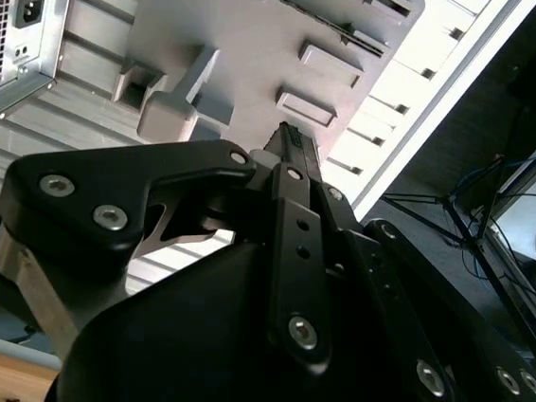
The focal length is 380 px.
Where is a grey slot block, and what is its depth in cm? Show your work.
Position in the image: (339, 70)
Opposite edges: (301, 51), (358, 80)
Size in pixels = sqrt((358 - 301)^2 + (80 - 51)^2) = 64 px
Physical size ≈ 5.8 cm
Depth = focal length * physical size / size in pixels = 380 * 5.8 / 64 = 34.4 cm
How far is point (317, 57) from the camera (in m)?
0.325
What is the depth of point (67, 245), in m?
0.070
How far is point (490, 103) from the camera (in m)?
1.207
